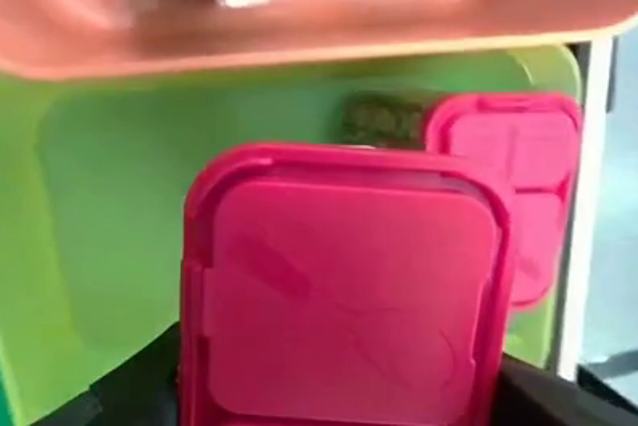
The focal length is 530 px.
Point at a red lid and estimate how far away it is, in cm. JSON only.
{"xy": [348, 258], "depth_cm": 7.1}
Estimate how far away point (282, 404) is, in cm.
7.6
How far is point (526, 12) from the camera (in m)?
0.165
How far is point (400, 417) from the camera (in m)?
0.076
